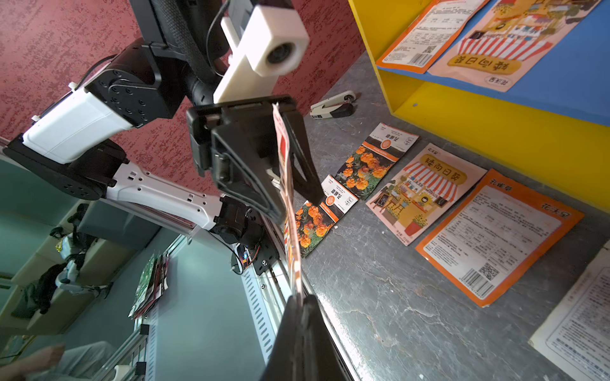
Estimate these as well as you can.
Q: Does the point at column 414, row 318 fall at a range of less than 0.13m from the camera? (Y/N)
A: N
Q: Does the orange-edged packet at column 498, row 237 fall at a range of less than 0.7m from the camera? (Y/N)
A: Y
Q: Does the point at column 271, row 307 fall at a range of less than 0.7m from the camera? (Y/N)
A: Y
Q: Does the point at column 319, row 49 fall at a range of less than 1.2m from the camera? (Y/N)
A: Y
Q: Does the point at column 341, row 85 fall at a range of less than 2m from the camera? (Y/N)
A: Y
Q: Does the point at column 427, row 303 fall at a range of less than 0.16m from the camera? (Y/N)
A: N
